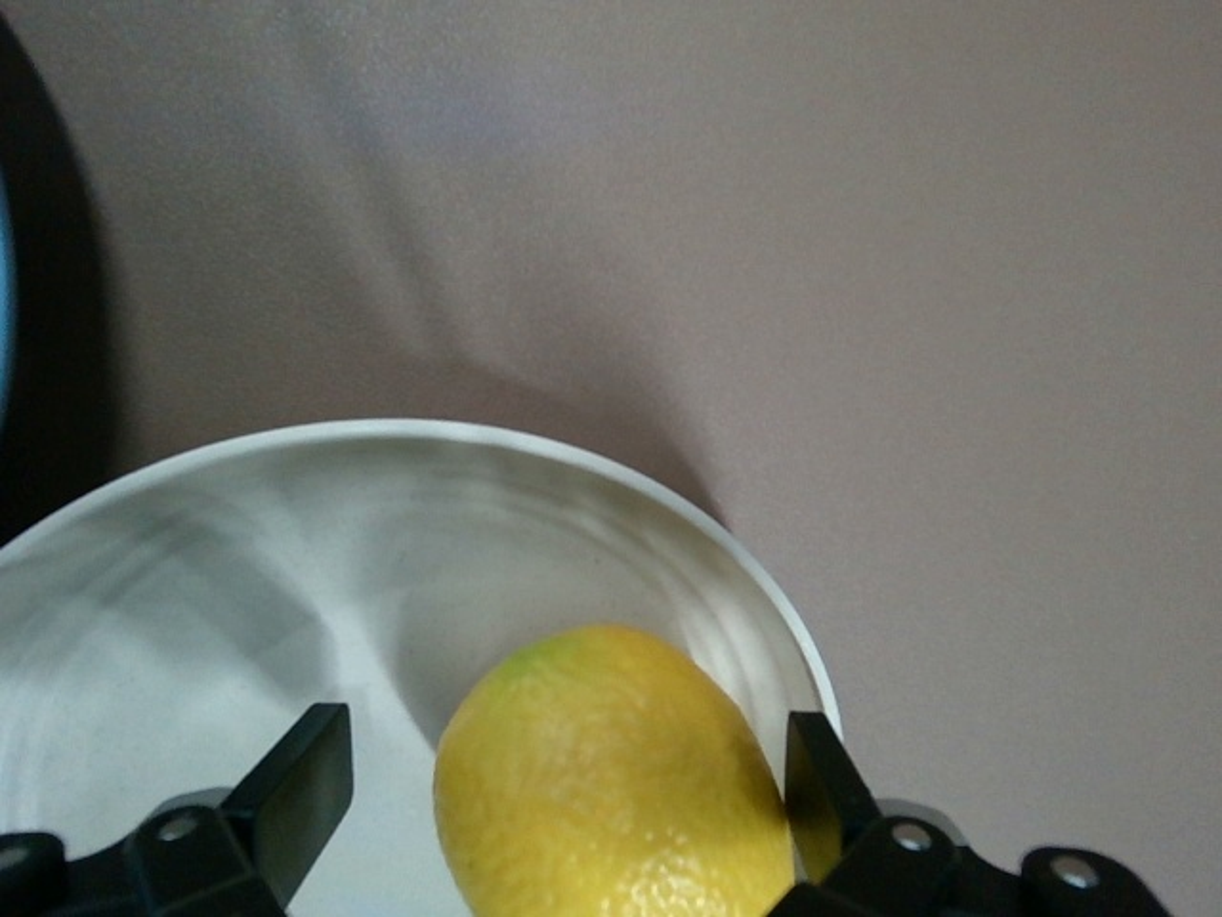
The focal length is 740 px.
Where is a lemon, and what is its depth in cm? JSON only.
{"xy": [611, 784], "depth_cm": 12.2}
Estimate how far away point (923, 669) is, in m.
0.194
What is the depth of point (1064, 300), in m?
0.176
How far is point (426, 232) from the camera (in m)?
0.143
